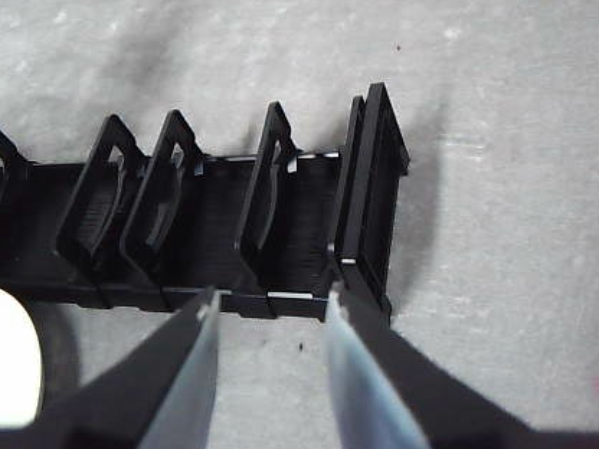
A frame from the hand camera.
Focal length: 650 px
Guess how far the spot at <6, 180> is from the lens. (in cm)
50.1
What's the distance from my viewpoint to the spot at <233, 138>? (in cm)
48.8
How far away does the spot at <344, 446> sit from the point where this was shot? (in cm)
11.6
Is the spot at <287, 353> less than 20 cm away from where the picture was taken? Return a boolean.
false
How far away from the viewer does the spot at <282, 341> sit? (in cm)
39.0
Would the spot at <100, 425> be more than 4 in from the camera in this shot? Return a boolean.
false
